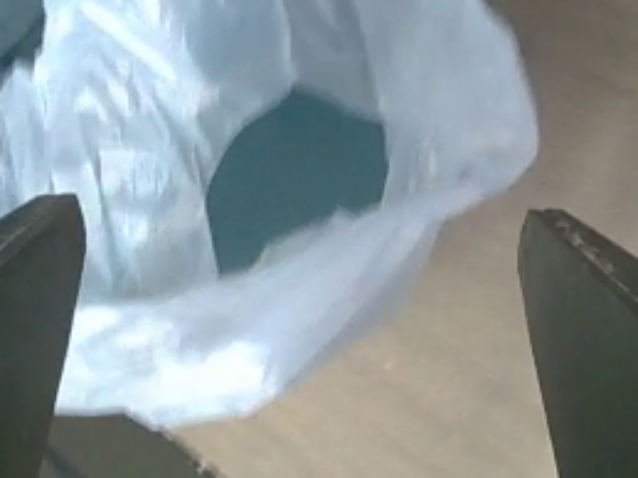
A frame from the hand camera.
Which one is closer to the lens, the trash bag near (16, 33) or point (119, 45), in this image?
point (119, 45)

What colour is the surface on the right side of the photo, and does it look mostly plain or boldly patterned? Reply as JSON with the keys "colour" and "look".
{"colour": "tan", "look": "mostly plain"}

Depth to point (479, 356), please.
around 48.0 cm

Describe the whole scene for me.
A crinkled, whitish see-through plastic bag or liner fills much of the left and centre, with a dark teal area showing through its opening. A tan surface lies to the right and below. Dark gripper jaws come in from the left and right edges, and the picture is a little blurry.

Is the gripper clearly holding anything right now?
No, its dark jaws are spread apart and nothing is clearly gripped between them.

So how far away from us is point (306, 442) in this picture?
around 52.5 cm

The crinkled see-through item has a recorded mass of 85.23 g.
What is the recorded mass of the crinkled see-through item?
85.23 g

